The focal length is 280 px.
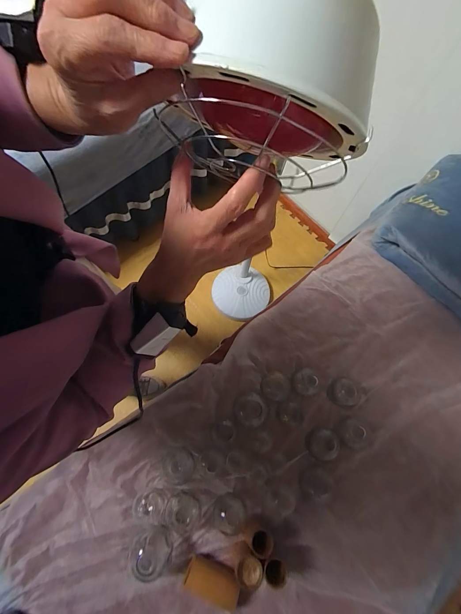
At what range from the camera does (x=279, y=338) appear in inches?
29.34

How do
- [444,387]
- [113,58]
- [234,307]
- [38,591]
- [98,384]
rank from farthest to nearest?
[234,307]
[444,387]
[38,591]
[98,384]
[113,58]

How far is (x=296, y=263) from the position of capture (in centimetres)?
150.0

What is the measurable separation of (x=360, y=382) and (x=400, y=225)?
0.432m

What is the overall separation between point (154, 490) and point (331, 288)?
0.655 metres

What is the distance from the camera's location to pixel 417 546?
575 mm

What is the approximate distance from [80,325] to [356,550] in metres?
0.661

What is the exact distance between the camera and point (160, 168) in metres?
1.226

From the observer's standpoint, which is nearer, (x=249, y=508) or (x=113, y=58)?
(x=113, y=58)

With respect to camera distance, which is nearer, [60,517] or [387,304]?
[60,517]

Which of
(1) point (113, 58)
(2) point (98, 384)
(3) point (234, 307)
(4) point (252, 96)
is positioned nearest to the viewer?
(1) point (113, 58)

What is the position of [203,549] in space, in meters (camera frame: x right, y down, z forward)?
(-0.054, 0.492, 0.577)

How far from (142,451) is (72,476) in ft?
0.506

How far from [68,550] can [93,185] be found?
3.415 feet

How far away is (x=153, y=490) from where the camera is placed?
0.593 m

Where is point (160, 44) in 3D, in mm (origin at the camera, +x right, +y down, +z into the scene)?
(-40, -153, 165)

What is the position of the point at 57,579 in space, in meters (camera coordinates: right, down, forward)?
(-0.328, 0.518, 0.540)

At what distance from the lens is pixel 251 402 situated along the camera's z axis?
616mm

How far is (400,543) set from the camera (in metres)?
0.572

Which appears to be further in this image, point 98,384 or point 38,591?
point 38,591

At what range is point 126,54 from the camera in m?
0.168

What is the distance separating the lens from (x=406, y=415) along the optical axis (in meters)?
0.672

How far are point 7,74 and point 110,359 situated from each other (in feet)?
0.902
